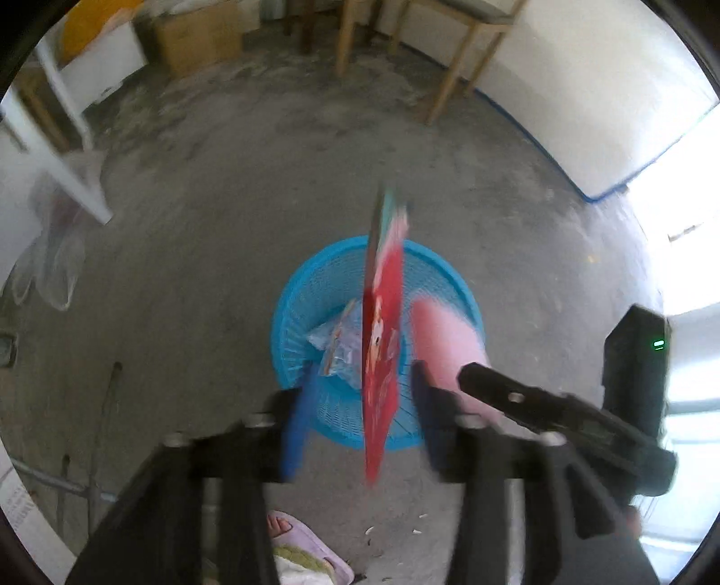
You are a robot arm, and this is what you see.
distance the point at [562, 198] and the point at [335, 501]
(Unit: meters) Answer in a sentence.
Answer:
The point at [562, 198] and the point at [335, 501] are 1.111 m apart.
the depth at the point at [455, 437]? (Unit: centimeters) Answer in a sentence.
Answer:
The point at [455, 437] has a depth from the camera of 7.1 cm.
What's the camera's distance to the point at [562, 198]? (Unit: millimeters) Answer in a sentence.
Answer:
The distance between the lens and the point at [562, 198] is 731 mm.
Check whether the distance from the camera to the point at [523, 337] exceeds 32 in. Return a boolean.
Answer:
False
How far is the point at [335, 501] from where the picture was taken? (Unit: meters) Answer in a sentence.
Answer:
Measured from the camera, the point at [335, 501] is 0.428 m away.
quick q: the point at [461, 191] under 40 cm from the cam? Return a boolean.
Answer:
False
